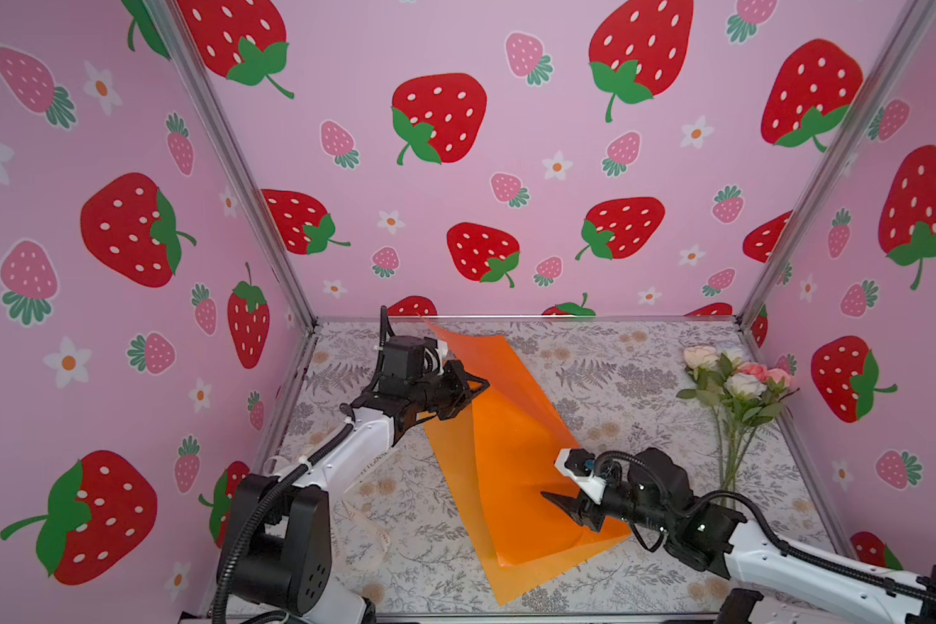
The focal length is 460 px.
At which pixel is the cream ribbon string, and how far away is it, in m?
(388, 538), 0.861 m
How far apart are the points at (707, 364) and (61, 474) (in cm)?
117.5
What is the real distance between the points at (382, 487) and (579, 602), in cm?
43.5
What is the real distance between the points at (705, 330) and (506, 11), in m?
0.867
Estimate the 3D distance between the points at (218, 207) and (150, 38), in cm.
27.6
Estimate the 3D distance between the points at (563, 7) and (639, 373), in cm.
75.4
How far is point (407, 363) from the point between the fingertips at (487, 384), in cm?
21.1
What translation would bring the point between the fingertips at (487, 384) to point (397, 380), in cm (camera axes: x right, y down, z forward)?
-13.1, -1.2, -17.1
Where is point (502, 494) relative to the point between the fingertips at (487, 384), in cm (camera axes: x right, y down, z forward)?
2.9, 22.4, 4.7
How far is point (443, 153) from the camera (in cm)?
93.9
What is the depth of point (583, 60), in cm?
81.2
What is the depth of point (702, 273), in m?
1.168
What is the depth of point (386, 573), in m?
0.833
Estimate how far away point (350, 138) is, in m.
0.913
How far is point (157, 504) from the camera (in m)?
0.730
